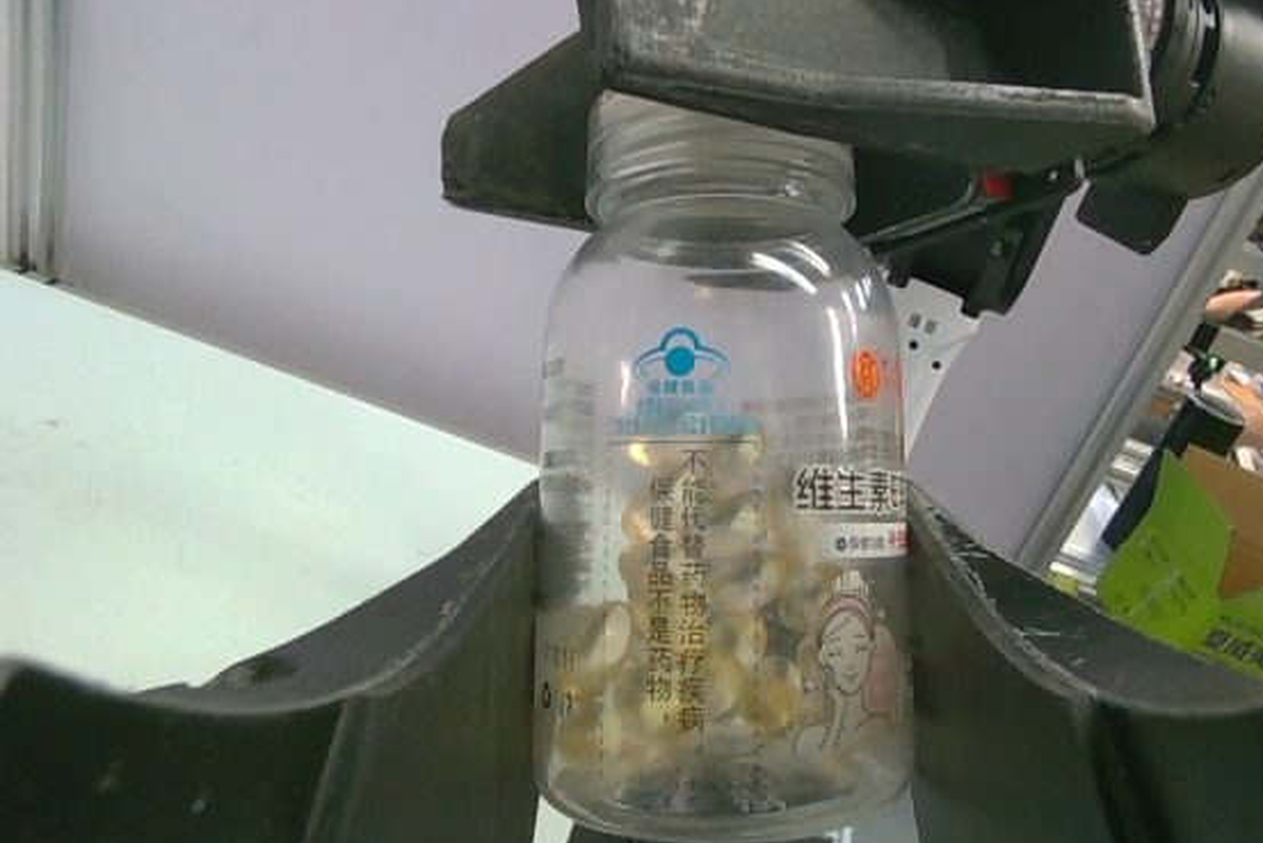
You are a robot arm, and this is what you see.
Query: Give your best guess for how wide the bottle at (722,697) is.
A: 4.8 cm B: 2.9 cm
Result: A
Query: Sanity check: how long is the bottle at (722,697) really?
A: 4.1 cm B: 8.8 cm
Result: B
